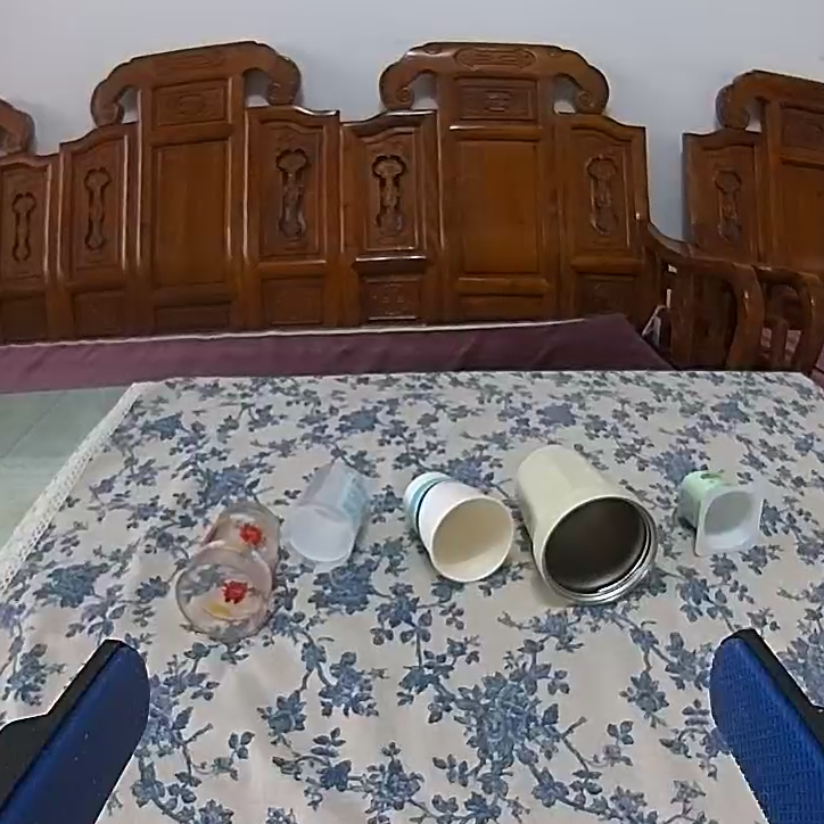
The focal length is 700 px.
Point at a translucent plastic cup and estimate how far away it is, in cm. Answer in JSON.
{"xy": [328, 516], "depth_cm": 54.3}
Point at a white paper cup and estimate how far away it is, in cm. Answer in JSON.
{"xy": [460, 526], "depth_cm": 52.8}
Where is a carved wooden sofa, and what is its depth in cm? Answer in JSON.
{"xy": [263, 242], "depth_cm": 151.3}
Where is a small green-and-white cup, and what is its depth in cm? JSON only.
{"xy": [723, 516], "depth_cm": 55.9}
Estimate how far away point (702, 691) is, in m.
0.424
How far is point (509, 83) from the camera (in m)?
1.437
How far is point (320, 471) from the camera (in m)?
0.591
